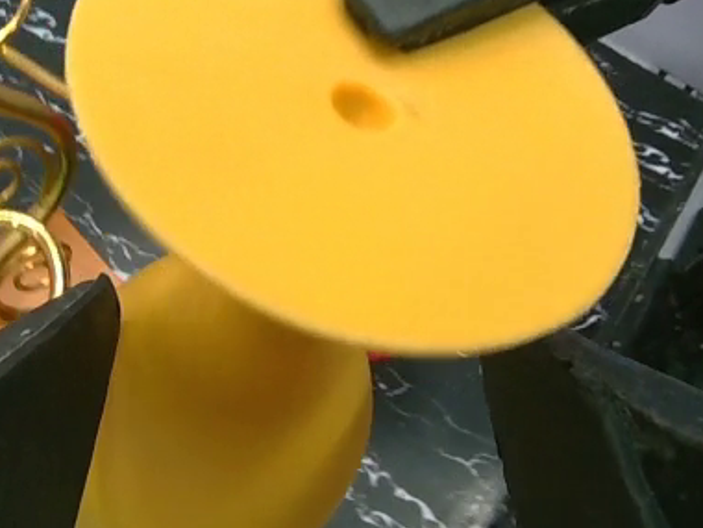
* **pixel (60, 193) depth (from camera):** 29.0 centimeters
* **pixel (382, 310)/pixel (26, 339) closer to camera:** pixel (382, 310)
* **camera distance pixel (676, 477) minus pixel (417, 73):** -2.1 centimeters
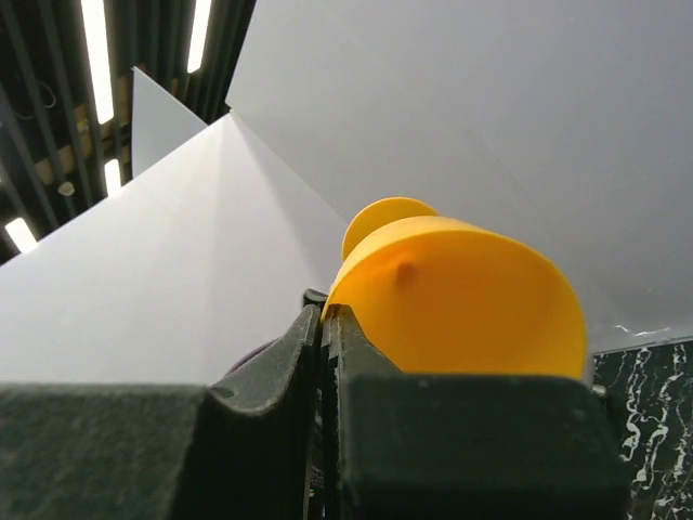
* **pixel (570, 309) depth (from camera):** 14.2 centimeters
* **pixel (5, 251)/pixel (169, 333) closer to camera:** pixel (169, 333)
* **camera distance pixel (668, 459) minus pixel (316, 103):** -30.8 centimeters
